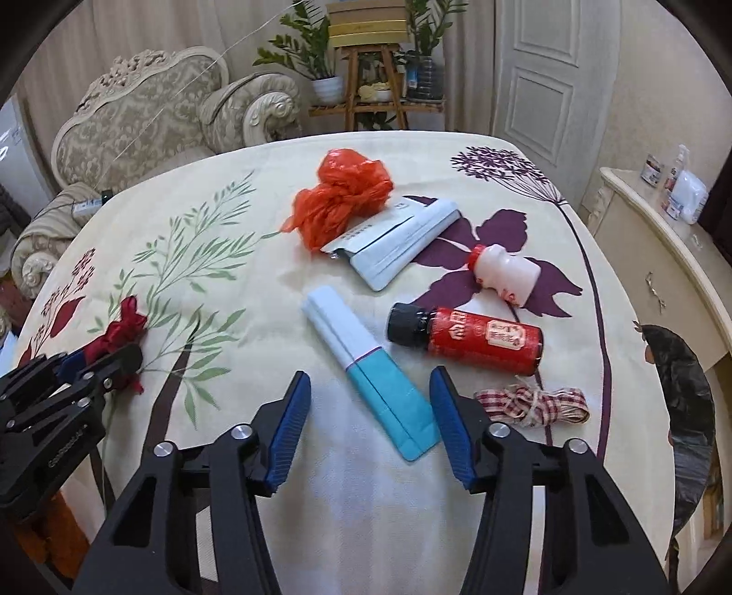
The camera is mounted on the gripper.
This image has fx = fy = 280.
Operator: How far does the spot at (302,262) lie from the point of view of this shot, in m? Round it.
Robot: 0.18 m
Operator: Which object lies further away from the lens, the spot at (208,235) or the spot at (226,446)?
Robot: the spot at (208,235)
Operator: Which has the larger distance to the camera, the spot at (256,237) or the spot at (373,300)?
Robot: the spot at (256,237)
Operator: Along the camera's depth axis, how much farther is the spot at (236,137) than the spot at (456,240), in m? Round it.
Robot: 0.57 m
Operator: how far is the spot at (373,300) from the spot at (236,137) in real life
Answer in m. Round it.
Robot: 0.95 m
